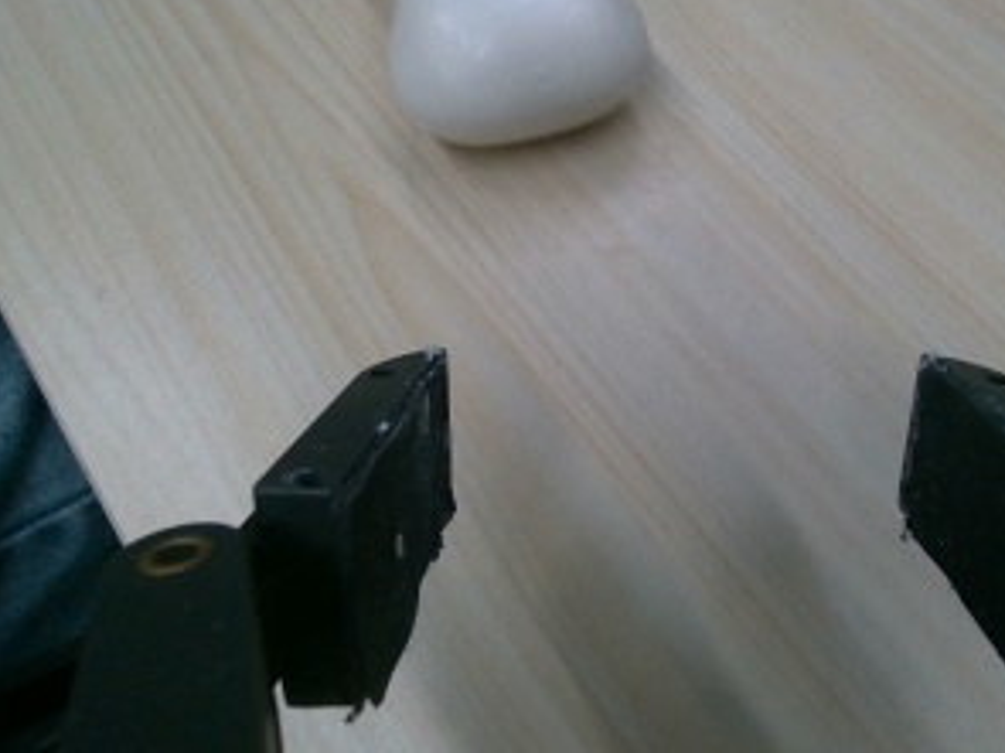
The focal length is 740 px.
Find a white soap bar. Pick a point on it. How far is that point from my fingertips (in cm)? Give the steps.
Where the fingertips would meet: pixel (663, 386), depth: about 11.2 cm
White soap bar: pixel (519, 28), depth: about 13.4 cm
Ahead = object depth - fingertip depth = 13.4 - 11.2 = 2.2 cm
Right of the fingertips: about -2.4 cm
Down from the fingertips: about -6.3 cm
Total distance = sqrt(ahead^2 + right^2 + down^2) = sqrt(2.2^2 + (-2.4)^2 + (-6.3)^2) = 7.1 cm
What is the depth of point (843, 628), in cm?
12.4
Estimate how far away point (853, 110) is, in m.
0.164
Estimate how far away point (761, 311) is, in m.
0.145
